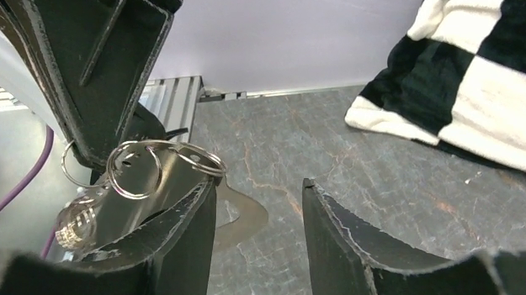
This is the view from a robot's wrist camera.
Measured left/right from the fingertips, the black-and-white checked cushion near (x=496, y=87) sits 28.1 centimeters right.
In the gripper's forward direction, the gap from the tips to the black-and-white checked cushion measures 24.6 centimeters.
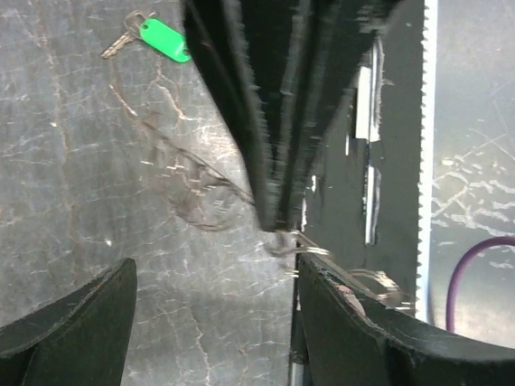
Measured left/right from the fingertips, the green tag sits 4.8 centimeters left.
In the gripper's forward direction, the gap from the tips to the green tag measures 25.0 centimeters.
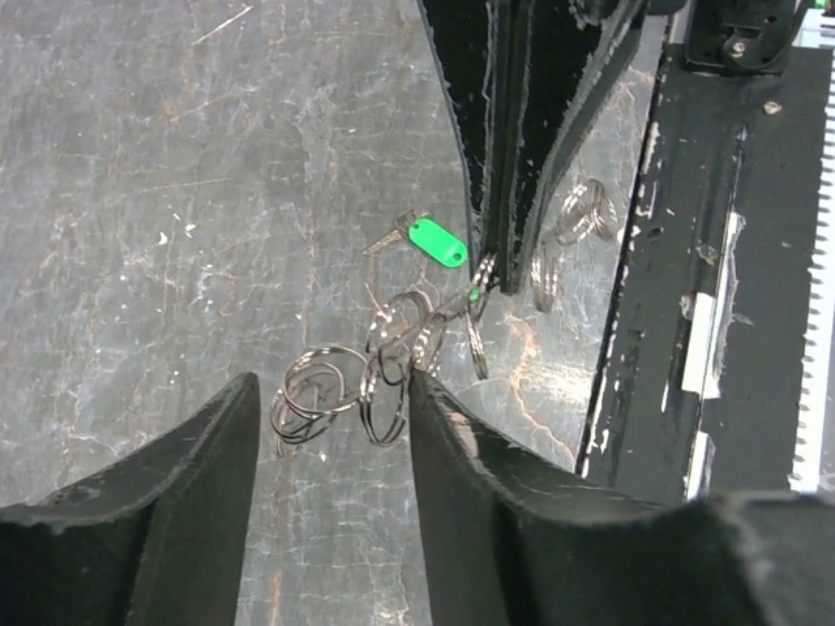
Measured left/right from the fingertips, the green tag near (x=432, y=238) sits 7.4 centimeters right.
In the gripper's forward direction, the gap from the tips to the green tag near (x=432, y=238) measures 23.4 centimeters.
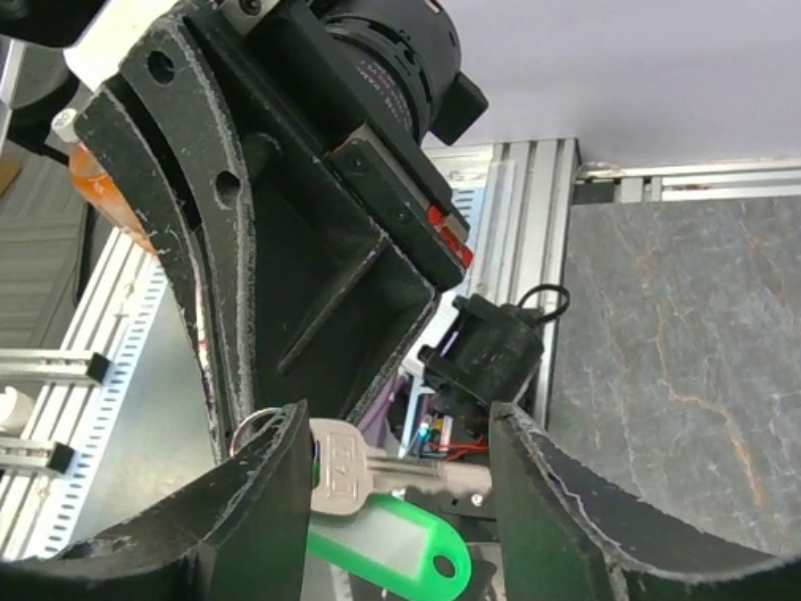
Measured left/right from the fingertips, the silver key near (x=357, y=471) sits 1.1 centimeters left.
